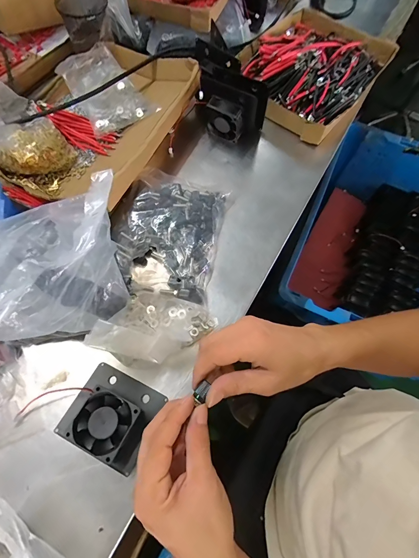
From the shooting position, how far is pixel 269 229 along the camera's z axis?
1.436 ft

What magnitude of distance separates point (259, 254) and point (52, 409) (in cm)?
33.9

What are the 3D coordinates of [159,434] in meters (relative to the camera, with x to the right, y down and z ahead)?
(-0.041, 0.128, 0.232)

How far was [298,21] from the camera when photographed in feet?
2.07

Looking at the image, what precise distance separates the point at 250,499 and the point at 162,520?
16.66 inches

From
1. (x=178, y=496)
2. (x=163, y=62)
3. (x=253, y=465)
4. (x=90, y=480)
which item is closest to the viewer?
(x=178, y=496)

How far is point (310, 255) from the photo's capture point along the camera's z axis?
84.6cm

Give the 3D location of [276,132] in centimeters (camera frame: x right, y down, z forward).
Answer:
(12.3, -27.0, 51.9)

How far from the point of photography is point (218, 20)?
597 mm

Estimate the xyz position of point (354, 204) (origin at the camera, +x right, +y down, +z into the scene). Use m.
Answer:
(0.479, -0.246, 0.926)

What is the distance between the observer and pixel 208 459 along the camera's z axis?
0.23m

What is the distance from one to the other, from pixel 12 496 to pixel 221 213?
0.43 meters

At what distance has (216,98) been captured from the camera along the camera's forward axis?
46.0cm

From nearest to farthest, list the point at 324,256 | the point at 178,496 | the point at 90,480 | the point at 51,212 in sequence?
the point at 178,496, the point at 51,212, the point at 90,480, the point at 324,256

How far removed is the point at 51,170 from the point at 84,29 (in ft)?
0.97

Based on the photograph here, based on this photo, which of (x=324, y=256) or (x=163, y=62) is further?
(x=324, y=256)

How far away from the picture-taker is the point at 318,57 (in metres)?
0.53

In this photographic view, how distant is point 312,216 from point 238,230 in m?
0.29

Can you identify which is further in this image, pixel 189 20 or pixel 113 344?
pixel 189 20

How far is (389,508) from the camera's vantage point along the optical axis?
0.27 meters

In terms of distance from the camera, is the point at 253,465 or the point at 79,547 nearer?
the point at 79,547

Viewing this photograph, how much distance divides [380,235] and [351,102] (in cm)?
40.1

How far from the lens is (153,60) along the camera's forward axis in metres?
0.52
